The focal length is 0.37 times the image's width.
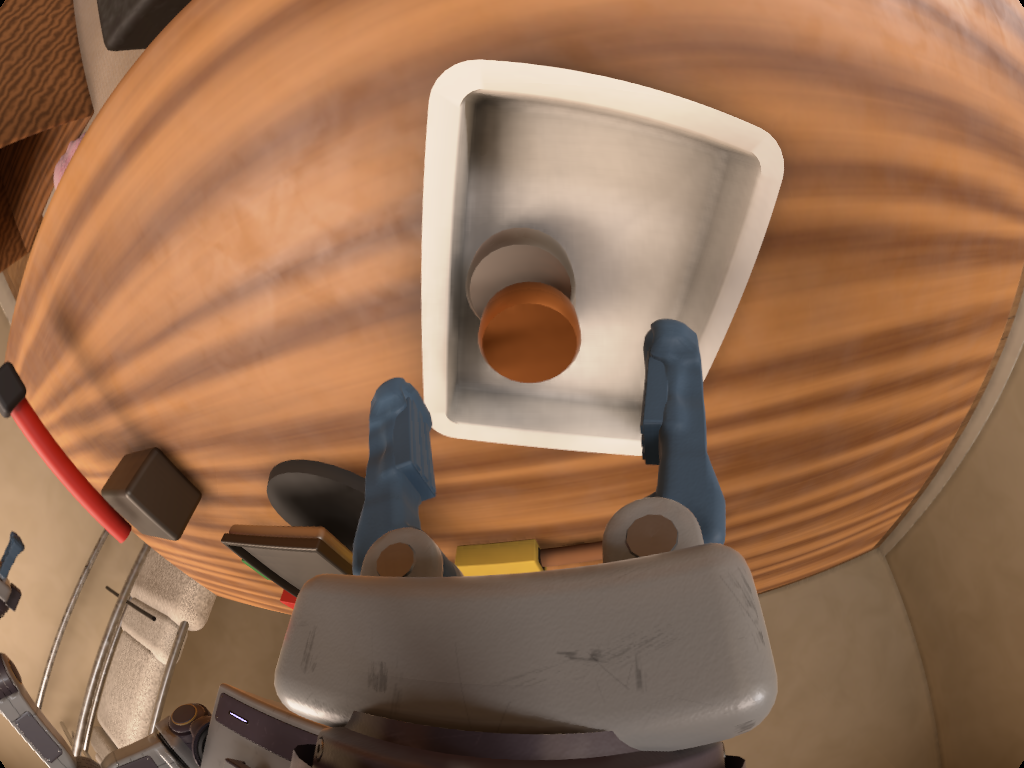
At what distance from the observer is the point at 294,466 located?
0.918ft

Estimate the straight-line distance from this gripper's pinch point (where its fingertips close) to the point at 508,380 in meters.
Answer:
0.095

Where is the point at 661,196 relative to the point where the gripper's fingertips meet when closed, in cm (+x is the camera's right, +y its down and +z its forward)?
(6.1, -8.1, 2.6)

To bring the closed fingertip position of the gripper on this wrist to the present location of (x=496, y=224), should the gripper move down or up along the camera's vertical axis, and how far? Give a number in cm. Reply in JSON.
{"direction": "up", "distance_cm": 6.9}

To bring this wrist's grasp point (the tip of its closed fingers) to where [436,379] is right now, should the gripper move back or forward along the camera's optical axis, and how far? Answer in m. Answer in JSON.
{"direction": "forward", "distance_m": 0.056}

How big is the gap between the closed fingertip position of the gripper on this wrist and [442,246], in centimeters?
6.1

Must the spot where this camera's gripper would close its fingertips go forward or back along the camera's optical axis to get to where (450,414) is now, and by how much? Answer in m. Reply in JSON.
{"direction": "forward", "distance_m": 0.076}

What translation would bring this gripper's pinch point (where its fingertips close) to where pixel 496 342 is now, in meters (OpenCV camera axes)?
(-0.011, -0.013, 0.021)

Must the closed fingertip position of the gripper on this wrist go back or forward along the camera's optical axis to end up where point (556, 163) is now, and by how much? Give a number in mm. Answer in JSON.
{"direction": "forward", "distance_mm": 20}

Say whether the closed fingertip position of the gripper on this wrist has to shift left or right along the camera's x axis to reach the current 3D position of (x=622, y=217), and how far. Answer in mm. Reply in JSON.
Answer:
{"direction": "right", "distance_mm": 44}

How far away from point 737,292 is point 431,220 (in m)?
0.130

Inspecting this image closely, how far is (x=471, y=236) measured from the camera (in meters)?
0.166

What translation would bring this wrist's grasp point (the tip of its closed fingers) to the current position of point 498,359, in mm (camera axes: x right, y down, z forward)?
(-11, -7, 26)

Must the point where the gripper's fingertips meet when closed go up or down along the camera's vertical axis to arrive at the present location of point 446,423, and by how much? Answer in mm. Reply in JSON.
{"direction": "down", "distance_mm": 24}

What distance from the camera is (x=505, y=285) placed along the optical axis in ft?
0.476

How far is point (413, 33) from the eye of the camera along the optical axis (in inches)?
4.29

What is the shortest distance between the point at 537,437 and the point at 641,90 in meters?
0.167

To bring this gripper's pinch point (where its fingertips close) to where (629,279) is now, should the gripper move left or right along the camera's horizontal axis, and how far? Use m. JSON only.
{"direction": "right", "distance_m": 0.051}

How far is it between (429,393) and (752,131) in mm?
183

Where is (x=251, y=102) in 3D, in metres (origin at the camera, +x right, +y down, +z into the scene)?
(-0.127, -0.138, 0.120)
